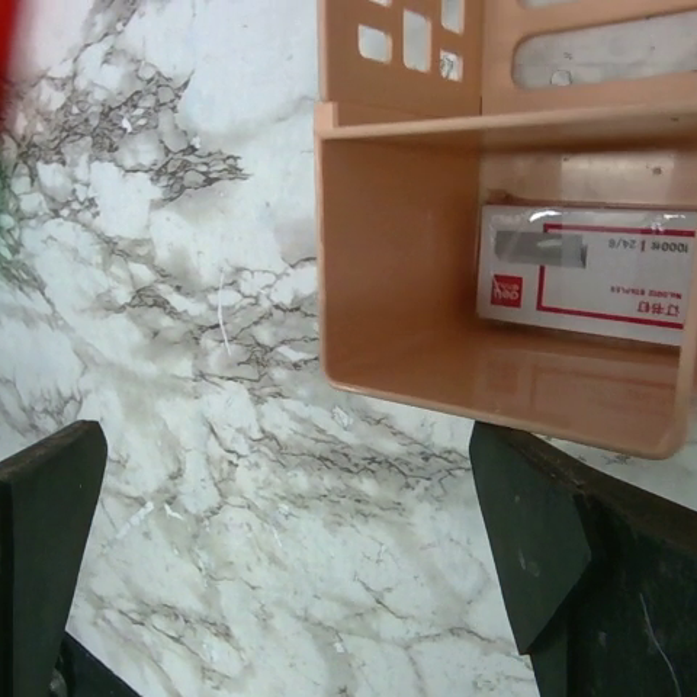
Please estimate the fingertips' distance from the white box at [584, 267].
A: 17.8 cm
B: 10.4 cm
B
